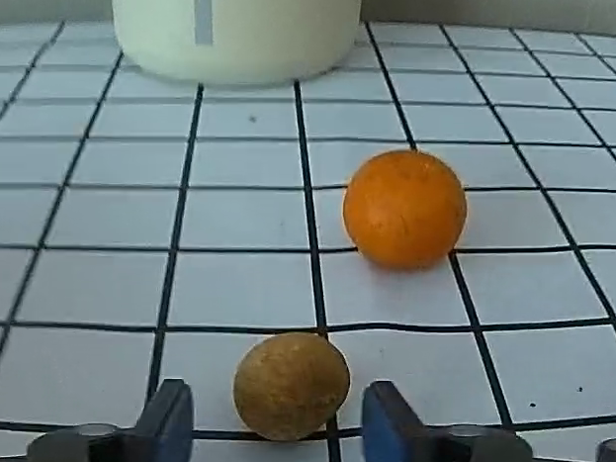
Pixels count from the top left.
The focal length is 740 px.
1. Which side of the frame should the arm head for if it wants to touch the small orange fruit located at (402, 200): left or right?
right
2. If I crop a thin strip at a time from the right side, which of the small orange fruit located at (402, 200) or the small round tan-brown fruit located at (292, 383) stays in the picture longer?
the small round tan-brown fruit
